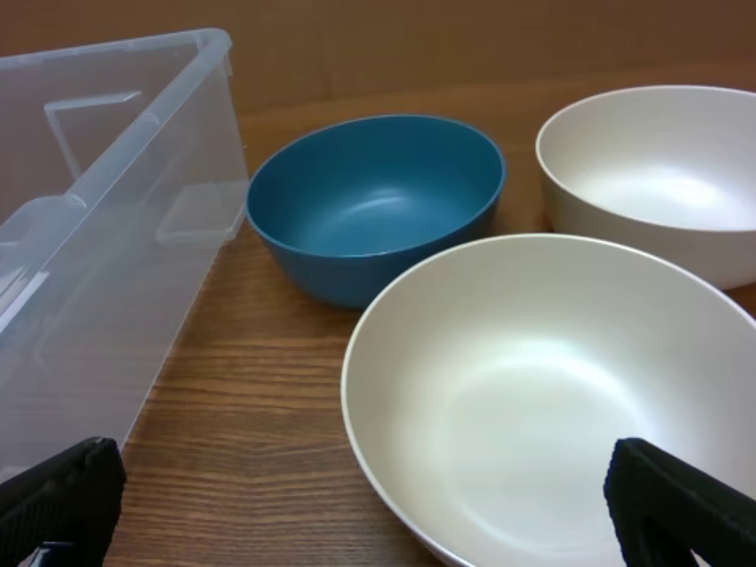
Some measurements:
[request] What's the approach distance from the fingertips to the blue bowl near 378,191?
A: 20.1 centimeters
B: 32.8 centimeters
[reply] B: 32.8 centimeters
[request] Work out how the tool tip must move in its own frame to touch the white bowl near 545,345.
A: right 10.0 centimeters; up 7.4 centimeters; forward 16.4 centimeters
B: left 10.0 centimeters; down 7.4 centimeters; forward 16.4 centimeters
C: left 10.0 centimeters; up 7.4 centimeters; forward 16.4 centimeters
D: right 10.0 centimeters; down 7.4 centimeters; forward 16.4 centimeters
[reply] D: right 10.0 centimeters; down 7.4 centimeters; forward 16.4 centimeters
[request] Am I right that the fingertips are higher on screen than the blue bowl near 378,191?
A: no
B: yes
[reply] A: no
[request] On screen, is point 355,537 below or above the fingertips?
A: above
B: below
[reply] B: below
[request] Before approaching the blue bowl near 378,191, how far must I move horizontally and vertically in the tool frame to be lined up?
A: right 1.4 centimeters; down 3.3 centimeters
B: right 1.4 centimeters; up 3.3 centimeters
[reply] A: right 1.4 centimeters; down 3.3 centimeters
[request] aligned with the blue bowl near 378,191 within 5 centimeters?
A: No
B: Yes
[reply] B: Yes
